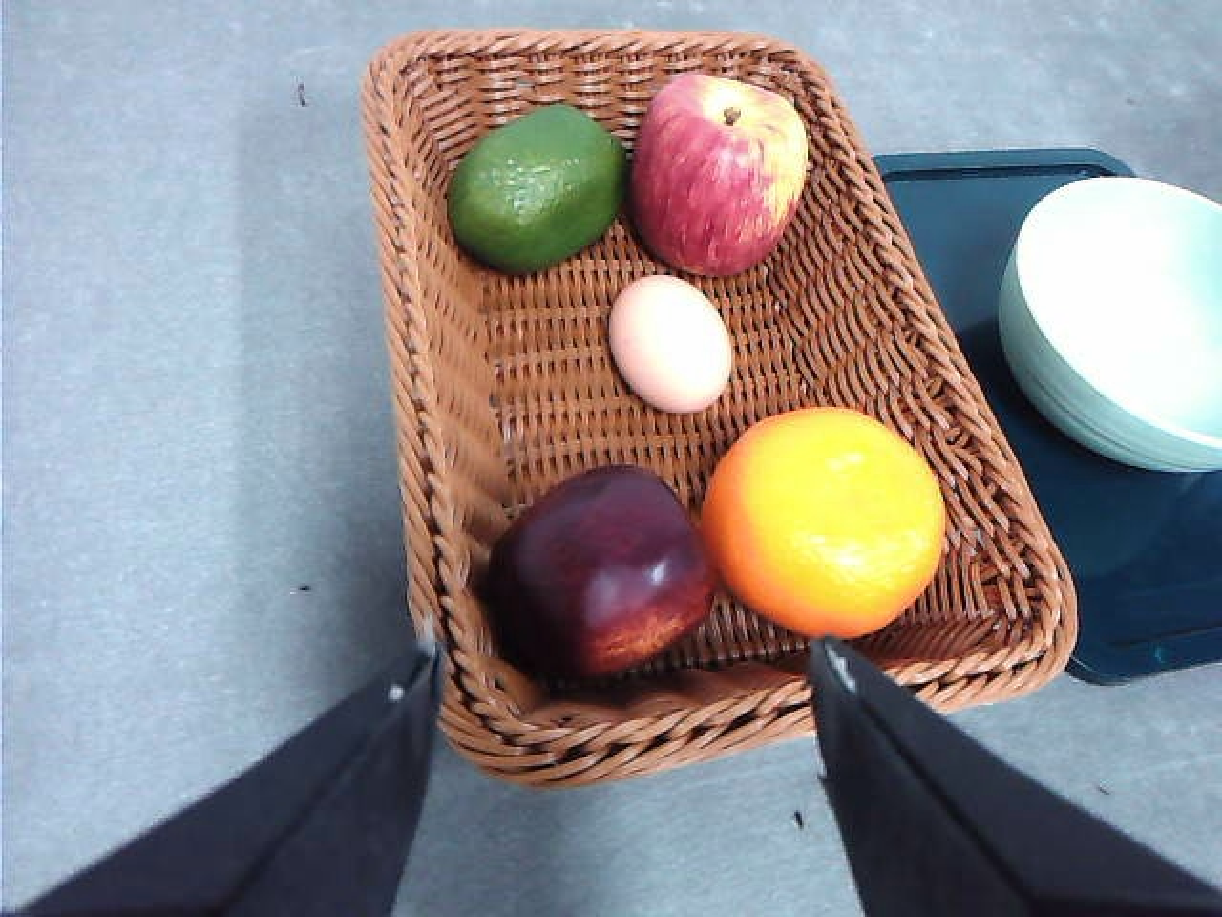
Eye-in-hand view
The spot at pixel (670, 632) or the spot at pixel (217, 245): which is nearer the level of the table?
It's the spot at pixel (217, 245).

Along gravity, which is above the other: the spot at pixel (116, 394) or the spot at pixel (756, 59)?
The spot at pixel (756, 59) is higher.

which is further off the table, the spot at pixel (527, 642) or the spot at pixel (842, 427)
It's the spot at pixel (842, 427).

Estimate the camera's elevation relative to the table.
The camera is at 29.6 cm.

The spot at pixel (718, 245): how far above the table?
It's 4.6 cm up.

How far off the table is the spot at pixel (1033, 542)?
Its height is 6.6 cm.

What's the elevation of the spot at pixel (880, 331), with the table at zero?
It's 4.8 cm up.

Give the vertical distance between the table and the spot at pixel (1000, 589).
It's 5.3 cm up.

